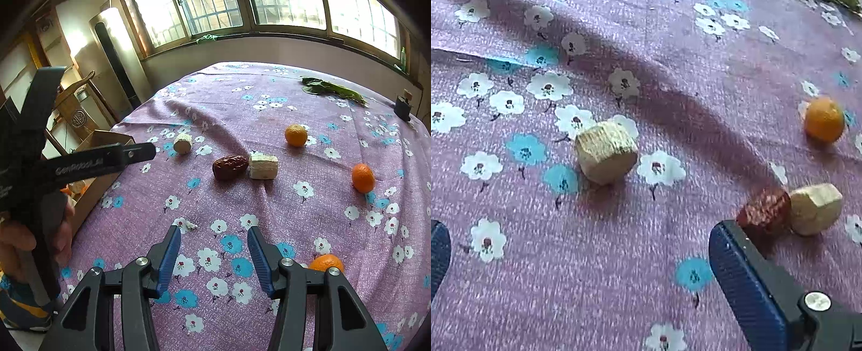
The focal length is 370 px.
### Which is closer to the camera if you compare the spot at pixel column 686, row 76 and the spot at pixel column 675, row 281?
the spot at pixel column 675, row 281

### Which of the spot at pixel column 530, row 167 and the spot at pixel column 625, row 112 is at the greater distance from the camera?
the spot at pixel column 625, row 112

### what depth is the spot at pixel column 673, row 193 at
approx. 0.210 metres

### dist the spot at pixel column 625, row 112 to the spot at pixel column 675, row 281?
approx. 0.107 metres

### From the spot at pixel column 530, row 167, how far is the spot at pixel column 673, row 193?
approx. 0.080 metres

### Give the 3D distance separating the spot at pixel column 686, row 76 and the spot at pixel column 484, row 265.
approx. 0.183 metres

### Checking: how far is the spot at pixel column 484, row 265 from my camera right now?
approx. 0.161 metres

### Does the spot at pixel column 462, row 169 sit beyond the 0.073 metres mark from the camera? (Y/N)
Y

